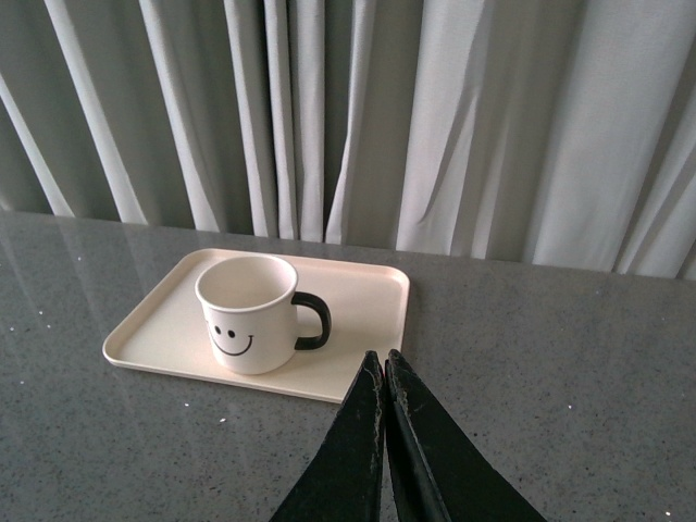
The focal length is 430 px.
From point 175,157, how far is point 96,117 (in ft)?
0.371

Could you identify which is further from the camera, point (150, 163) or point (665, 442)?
point (150, 163)

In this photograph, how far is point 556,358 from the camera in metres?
0.447

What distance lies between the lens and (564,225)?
0.551 meters

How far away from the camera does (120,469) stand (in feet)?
1.126

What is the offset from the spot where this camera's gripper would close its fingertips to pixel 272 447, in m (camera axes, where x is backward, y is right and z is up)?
(-0.259, -0.071, -0.129)

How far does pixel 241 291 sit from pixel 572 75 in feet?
1.414

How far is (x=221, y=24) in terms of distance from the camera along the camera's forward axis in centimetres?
54.0

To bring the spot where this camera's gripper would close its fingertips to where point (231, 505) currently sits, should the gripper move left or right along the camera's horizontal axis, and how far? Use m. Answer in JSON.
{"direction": "left", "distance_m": 0.095}

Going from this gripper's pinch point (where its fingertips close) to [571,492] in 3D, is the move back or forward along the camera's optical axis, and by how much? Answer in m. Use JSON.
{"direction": "forward", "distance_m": 0.225}

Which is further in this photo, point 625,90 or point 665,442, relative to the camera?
point 625,90

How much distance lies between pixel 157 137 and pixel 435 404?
2.217 ft

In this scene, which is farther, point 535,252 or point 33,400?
point 535,252

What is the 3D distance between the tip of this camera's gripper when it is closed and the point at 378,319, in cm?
40.0

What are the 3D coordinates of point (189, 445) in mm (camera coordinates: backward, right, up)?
(-362, -133, -151)

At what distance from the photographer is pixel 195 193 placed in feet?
2.128

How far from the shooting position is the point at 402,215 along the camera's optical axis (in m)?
0.602

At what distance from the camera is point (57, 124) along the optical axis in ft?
2.164

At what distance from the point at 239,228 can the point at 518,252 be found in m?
0.427

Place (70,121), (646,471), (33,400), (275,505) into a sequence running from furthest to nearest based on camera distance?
(70,121) → (33,400) → (646,471) → (275,505)

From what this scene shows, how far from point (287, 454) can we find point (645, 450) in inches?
11.67

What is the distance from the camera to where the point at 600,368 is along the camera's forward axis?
1.421 feet

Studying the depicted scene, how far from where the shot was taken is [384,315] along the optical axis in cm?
50.3

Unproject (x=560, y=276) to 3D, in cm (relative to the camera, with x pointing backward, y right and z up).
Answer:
(-57.3, 28.2, -1.4)

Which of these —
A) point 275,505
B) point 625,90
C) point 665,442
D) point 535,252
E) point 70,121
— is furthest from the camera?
point 70,121

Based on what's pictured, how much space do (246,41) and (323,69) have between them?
9.8 centimetres

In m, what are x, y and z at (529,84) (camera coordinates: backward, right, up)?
(-0.482, 0.203, 0.204)
